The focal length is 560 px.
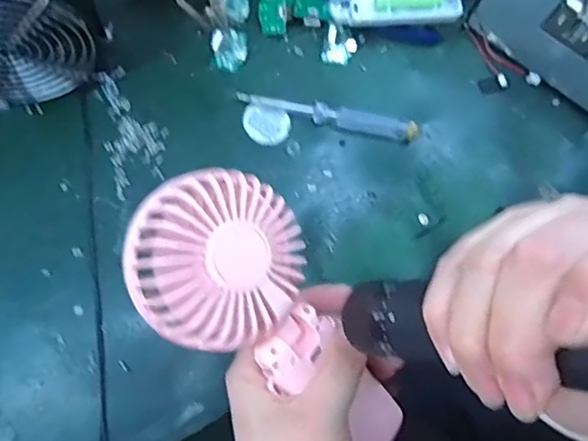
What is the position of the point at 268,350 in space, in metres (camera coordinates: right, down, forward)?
(-0.014, 0.066, 0.287)

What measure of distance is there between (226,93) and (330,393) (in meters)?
0.240

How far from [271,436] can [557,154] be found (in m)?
0.303

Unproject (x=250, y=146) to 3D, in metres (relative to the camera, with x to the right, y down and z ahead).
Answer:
(-0.033, -0.055, 0.412)

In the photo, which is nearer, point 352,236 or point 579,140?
point 352,236

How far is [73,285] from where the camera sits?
37.4 centimetres

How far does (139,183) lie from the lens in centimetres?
39.9

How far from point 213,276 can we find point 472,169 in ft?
0.796

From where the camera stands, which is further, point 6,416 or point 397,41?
point 397,41

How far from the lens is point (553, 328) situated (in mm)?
166

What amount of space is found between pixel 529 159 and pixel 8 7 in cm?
37.0

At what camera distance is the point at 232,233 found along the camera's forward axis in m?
0.264

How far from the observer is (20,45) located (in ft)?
1.152

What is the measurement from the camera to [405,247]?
0.398 m

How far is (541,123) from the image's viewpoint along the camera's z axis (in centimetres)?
43.9

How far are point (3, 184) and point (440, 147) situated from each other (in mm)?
322

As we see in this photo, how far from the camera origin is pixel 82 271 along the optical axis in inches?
14.88

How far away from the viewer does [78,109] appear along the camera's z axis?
1.350 feet

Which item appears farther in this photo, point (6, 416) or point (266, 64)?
point (266, 64)

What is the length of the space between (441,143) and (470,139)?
23mm

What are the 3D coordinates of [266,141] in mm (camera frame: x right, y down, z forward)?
(-21, -59, 414)
